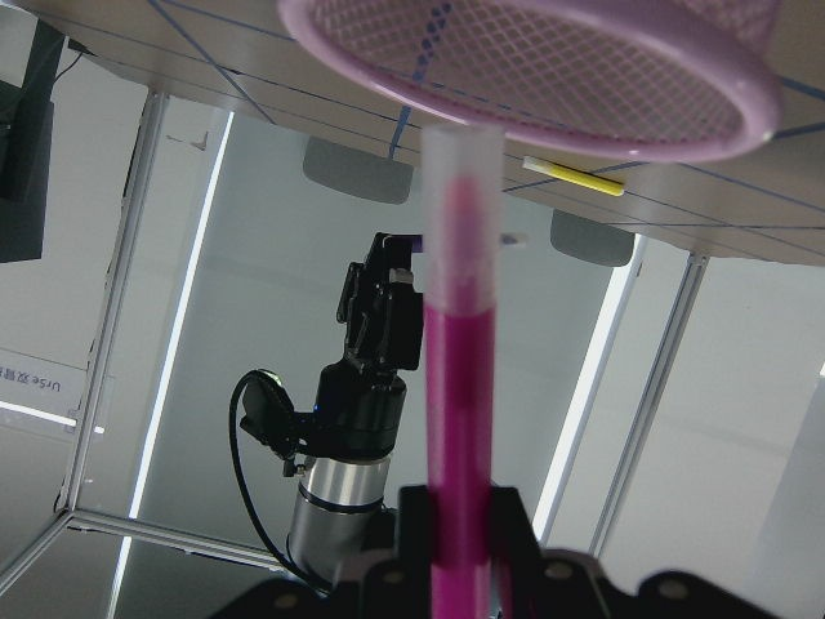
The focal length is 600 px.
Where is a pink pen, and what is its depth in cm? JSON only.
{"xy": [462, 155], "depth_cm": 12.2}
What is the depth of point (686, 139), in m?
0.146
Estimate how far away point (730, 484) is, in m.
2.682
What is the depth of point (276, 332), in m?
2.541
